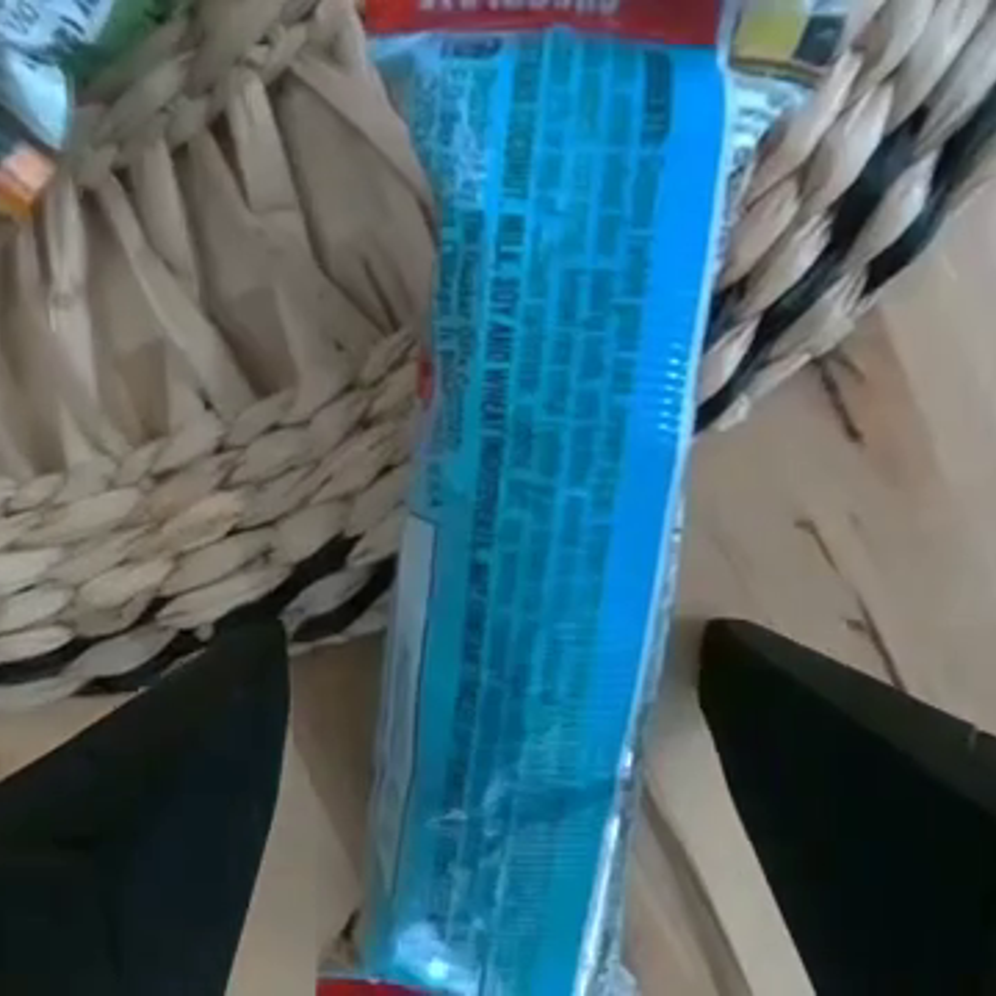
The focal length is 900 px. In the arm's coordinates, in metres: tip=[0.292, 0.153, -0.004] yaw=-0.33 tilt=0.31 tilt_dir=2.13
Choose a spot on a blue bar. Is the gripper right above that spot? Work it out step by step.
Blue bar: pixel (543, 499)
Spot straight below the gripper: (503, 652)
Gap right in the image ≈ 0.006 m
Gap up in the image ≈ 0.022 m
Image right, in the arm's axes = (cos(yaw), sin(yaw)) = (cos(-0.33), sin(-0.33)) = (0.946, -0.324)
Image up, in the arm's axes = (-sin(yaw), cos(yaw)) = (0.324, 0.946)
Move = gap right * image right + gap up * image up = 0.006 * (0.946, -0.324) + 0.022 * (0.324, 0.946) = (0.013, 0.019) m
New position = tip + move = (0.292, 0.153) + (0.013, 0.019) = (0.305, 0.172) m
Distance to move = sqrt(0.013^2 + 0.019^2) = 0.023 m
Lined up (within 0.02 m)? 0.023 >= 0.02, so no
